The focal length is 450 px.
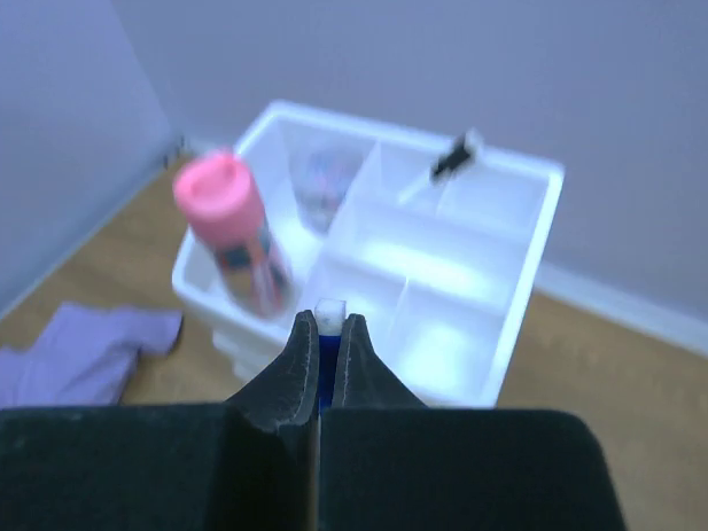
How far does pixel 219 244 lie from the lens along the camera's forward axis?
0.238 meters

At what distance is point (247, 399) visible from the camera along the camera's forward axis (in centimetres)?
8.0

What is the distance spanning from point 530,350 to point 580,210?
0.169 meters

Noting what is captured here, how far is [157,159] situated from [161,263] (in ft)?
0.747

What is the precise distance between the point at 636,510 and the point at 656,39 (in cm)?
41.0

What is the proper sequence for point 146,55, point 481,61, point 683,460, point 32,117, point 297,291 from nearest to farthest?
point 297,291
point 481,61
point 683,460
point 32,117
point 146,55

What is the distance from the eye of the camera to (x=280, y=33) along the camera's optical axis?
509mm

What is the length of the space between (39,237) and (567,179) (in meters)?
0.702

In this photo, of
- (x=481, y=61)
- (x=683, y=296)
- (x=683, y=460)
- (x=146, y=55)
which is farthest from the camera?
(x=146, y=55)

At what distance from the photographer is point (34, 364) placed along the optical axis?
53.9 cm

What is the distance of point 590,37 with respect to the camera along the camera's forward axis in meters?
0.351

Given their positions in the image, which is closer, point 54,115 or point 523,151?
point 523,151

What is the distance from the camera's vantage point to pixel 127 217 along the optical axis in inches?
28.37

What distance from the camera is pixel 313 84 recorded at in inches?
21.21

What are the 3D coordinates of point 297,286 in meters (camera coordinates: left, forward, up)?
(0.039, 0.317, -0.014)

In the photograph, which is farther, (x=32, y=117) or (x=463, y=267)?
(x=32, y=117)

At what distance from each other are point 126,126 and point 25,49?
0.552ft

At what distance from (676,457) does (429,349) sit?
0.336m

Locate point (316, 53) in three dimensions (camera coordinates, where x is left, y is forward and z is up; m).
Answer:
(0.042, 0.503, 0.238)

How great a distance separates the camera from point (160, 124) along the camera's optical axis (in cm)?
75.7

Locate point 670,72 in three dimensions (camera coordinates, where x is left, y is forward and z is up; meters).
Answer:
(-0.242, 0.340, 0.147)

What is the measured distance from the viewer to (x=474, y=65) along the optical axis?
0.418 m

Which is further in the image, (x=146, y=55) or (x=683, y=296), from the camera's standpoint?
(x=146, y=55)
